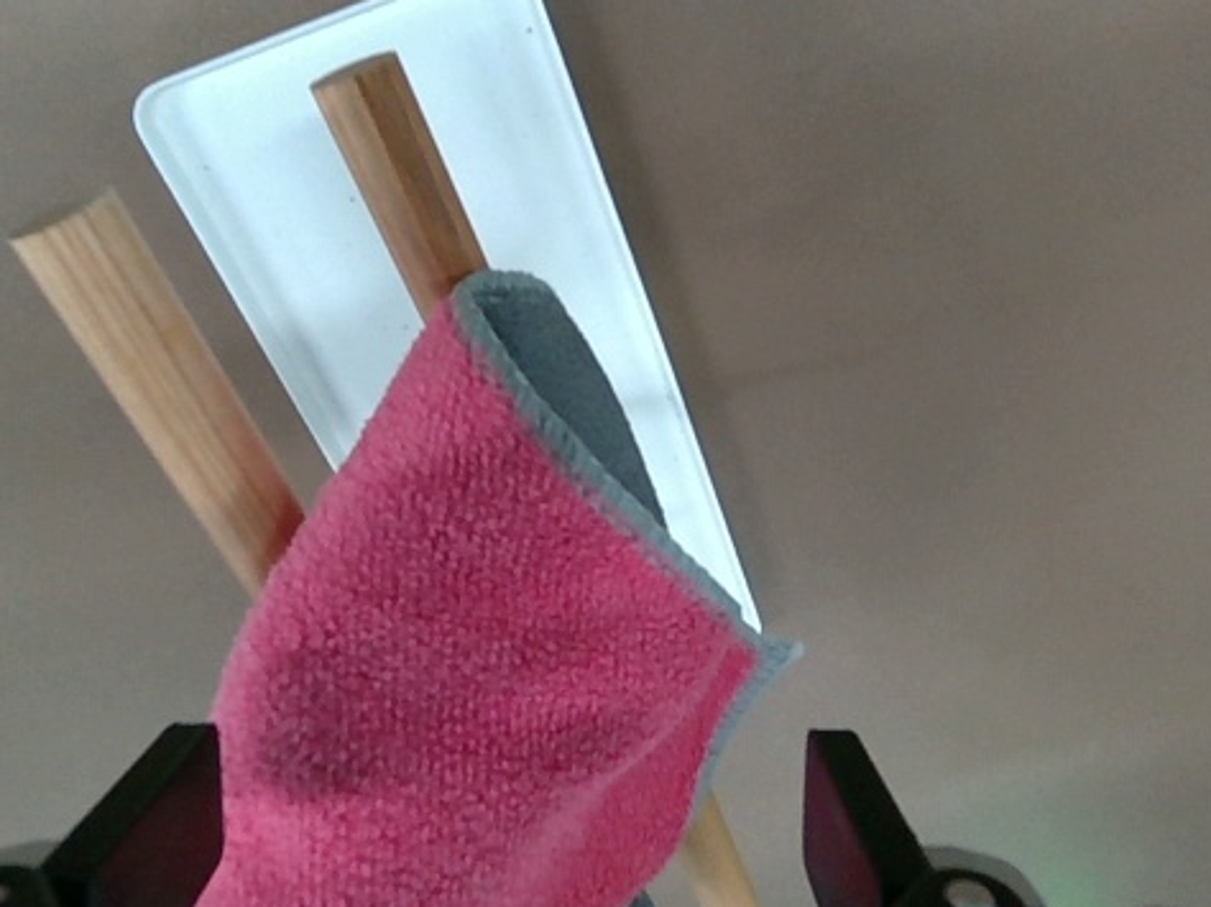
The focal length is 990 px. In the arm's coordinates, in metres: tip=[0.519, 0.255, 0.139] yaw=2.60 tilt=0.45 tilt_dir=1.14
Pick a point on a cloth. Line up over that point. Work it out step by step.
Cloth: pixel (484, 708)
Where the gripper would land: (518, 748)
Gap right in the image: about -0.004 m
Gap up in the image: about 0.015 m
Image right, in the arm's axes = (cos(yaw), sin(yaw)) = (cos(2.60), sin(2.60)) = (-0.857, 0.516)
Image up, in the arm's axes = (-sin(yaw), cos(yaw)) = (-0.516, -0.857)
Move = gap right * image right + gap up * image up = -0.004 * (-0.857, 0.516) + 0.015 * (-0.516, -0.857) = (-0.004, -0.015) m
Target = tip + move = (0.519, 0.255) + (-0.004, -0.015) = (0.515, 0.240) m
Length of the move = sqrt((-0.004)^2 + (-0.015)^2) = 0.016 m
Already lined up (within 0.02 m)? 0.016 < 0.02, so yes
